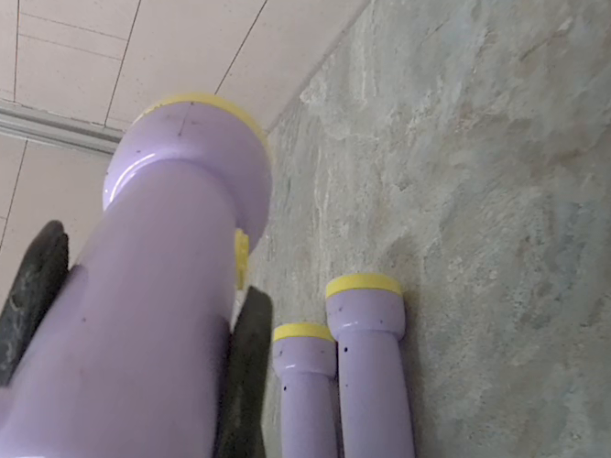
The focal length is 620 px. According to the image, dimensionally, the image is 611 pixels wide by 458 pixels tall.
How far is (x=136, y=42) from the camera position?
68.0 cm

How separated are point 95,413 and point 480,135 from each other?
35.3 centimetres

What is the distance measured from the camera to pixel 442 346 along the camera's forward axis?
40.9 centimetres

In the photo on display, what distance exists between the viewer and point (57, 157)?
816 millimetres

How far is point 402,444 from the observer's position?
394 mm

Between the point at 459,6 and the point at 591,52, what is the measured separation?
0.423 feet

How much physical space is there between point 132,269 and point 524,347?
10.49 inches

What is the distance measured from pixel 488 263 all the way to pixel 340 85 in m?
0.27

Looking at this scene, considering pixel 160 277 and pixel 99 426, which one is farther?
pixel 160 277

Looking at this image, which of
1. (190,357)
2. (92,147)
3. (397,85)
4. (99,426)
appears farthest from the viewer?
(92,147)

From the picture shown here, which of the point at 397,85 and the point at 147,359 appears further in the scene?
the point at 397,85

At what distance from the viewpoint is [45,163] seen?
0.81 m

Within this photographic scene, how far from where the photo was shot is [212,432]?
10.9 cm

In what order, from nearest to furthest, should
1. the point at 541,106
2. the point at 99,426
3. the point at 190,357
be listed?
the point at 99,426 → the point at 190,357 → the point at 541,106

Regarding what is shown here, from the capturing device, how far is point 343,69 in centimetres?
60.6

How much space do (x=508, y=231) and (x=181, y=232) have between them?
0.27m

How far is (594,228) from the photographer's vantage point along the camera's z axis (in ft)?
1.08

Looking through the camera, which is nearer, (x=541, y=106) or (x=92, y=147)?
(x=541, y=106)

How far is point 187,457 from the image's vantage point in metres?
0.10

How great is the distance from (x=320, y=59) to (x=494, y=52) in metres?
0.32

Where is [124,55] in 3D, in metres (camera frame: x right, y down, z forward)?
(-0.214, -0.192, 0.701)

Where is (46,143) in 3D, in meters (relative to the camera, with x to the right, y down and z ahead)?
(-0.365, -0.110, 0.814)

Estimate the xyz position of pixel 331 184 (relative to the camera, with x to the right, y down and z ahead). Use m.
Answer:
(0.015, -0.038, 0.590)
